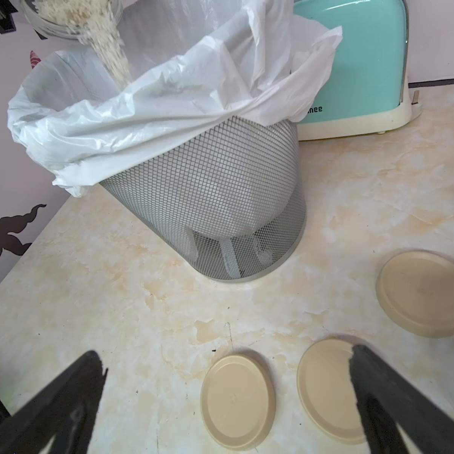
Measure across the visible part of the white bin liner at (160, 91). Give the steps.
Real size ~ 28.3 cm
Edge pixels: (16, 141), (340, 30)
Size in the image = sqrt((340 - 16)**2 + (141 - 30)**2) = 342 px
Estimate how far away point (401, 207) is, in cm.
34.9
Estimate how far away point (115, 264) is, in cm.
49.2
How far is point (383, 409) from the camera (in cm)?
8.0
